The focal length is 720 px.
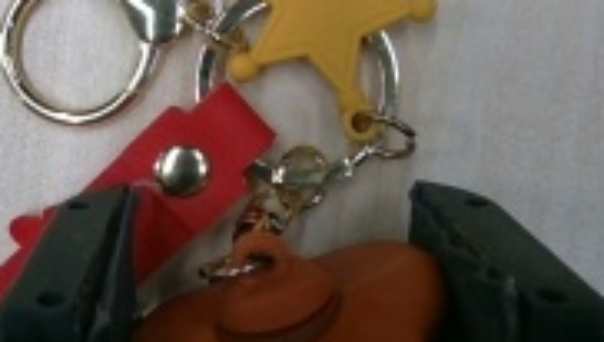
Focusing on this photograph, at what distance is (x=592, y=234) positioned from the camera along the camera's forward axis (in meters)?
0.116

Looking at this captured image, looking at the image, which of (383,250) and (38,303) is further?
(383,250)

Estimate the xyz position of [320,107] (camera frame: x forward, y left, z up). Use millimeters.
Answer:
(110, -2, 9)

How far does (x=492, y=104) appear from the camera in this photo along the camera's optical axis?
11.3cm

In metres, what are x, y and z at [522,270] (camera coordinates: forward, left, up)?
(0.073, -0.021, -0.010)

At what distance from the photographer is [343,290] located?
80 millimetres

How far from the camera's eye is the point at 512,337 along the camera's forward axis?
0.070m

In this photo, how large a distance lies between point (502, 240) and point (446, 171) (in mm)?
34

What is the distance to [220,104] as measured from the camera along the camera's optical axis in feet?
0.341

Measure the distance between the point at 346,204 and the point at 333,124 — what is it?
0.012m

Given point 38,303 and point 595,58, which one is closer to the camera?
point 38,303

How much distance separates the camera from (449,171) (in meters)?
0.113

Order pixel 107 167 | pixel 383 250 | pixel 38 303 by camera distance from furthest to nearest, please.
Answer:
1. pixel 107 167
2. pixel 383 250
3. pixel 38 303

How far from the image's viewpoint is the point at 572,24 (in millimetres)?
113

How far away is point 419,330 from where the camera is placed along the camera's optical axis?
7.8cm

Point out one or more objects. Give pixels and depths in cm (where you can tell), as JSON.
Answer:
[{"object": "red strap", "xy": [177, 180], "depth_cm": 10.4}, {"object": "yellow star", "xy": [326, 8], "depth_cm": 10.5}, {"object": "brown hat", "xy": [283, 340], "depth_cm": 7.4}, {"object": "gold clasp ring", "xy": [64, 44]}]
